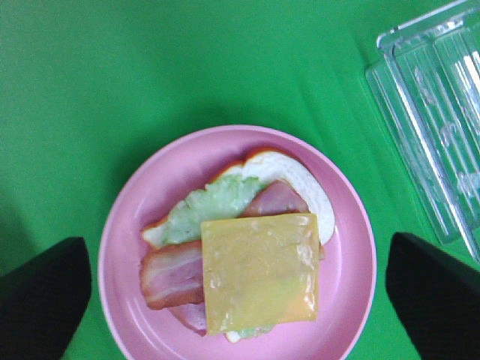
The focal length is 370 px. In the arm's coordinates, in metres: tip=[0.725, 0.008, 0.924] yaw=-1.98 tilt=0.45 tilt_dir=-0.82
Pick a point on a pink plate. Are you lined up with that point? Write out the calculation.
Pink plate: pixel (148, 334)
Where the gripper would land: (193, 215)
Gap right in the picture ≈ -0.029 m
Gap up in the picture ≈ -0.088 m
Picture right, in the arm's axes = (cos(yaw), sin(yaw)) = (cos(-1.98), sin(-1.98)) = (-0.398, -0.917)
Picture up, in the arm's axes = (-sin(yaw), cos(yaw)) = (0.917, -0.398)
Move = gap right × picture right + gap up × picture up = -0.029 × (-0.398, -0.917) + (-0.088) × (0.917, -0.398) = (-0.069, 0.062) m
Target = tip + move = (0.725, 0.008) + (-0.069, 0.062) = (0.656, 0.070) m
Distance to move = √((-0.069)² + 0.062²) = 0.093 m
Lined up (within 0.02 m)? 0.093 ≥ 0.02, so no
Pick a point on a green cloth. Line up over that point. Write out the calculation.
Green cloth: pixel (107, 80)
Where the gripper would land: (193, 215)
Gap right in the picture ≈ -0.066 m
Gap up in the picture ≈ 0.103 m
Picture right, in the arm's axes = (cos(yaw), sin(yaw)) = (cos(-1.98), sin(-1.98)) = (-0.398, -0.917)
Picture up, in the arm's axes = (-sin(yaw), cos(yaw)) = (0.917, -0.398)
Move = gap right × picture right + gap up × picture up = -0.066 × (-0.398, -0.917) + 0.103 × (0.917, -0.398) = (0.121, 0.020) m
Target = tip + move = (0.725, 0.008) + (0.121, 0.020) = (0.846, 0.028) m
Distance to move = √(0.121² + 0.020²) = 0.123 m
Lined up already (within 0.02 m)? 0.123 ≥ 0.02, so no
